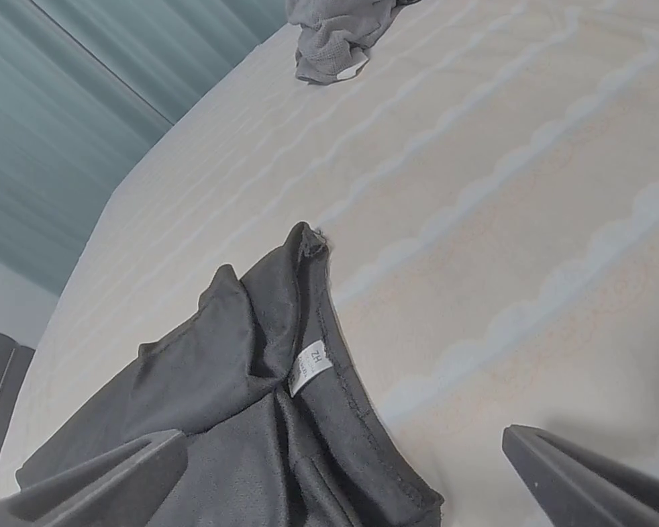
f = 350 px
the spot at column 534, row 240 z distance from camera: 6 inches
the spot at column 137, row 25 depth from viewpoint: 48 inches
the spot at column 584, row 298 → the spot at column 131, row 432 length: 12 inches
